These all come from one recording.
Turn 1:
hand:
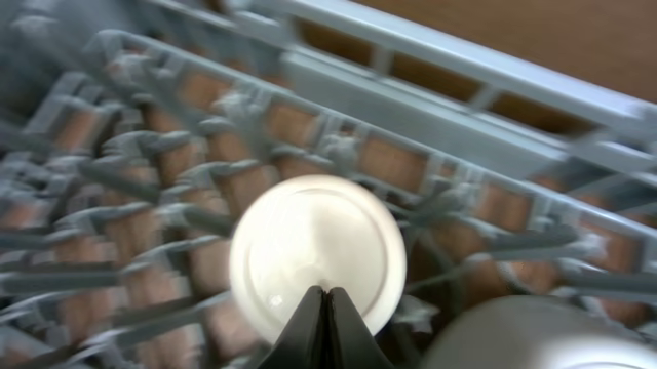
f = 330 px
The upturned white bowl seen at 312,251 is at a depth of 0.105m.
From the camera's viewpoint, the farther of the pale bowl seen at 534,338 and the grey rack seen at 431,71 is the grey rack.
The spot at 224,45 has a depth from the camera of 0.215m.
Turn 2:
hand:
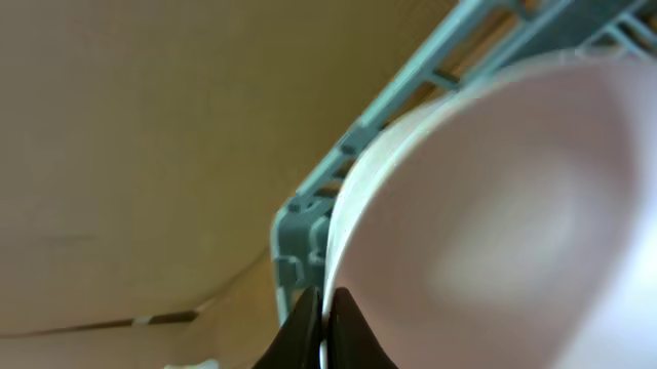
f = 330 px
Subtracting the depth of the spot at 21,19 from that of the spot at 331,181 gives 0.096m.
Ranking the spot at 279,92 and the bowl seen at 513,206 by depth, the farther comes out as the spot at 279,92.
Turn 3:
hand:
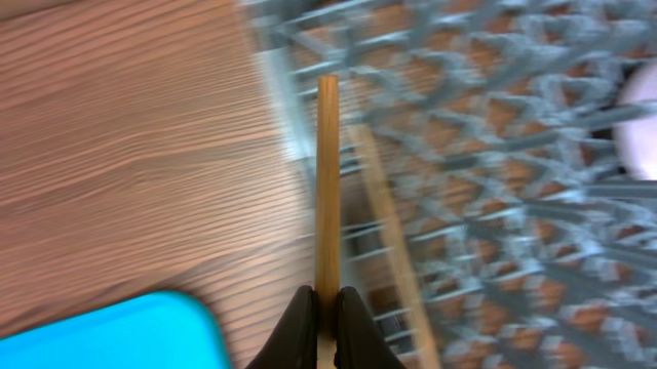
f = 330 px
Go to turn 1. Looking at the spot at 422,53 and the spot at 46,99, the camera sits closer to the spot at 422,53.
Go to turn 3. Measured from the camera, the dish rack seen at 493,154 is 0.287m away.
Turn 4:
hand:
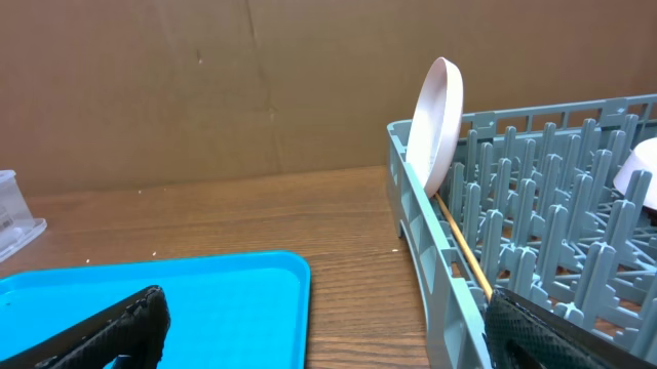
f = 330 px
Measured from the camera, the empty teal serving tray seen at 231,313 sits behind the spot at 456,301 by 0.132m.
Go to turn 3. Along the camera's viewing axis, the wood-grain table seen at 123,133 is 0.293m out.
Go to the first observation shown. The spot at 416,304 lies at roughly 0.200m from the camera.
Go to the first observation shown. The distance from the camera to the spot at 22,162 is 0.220m.
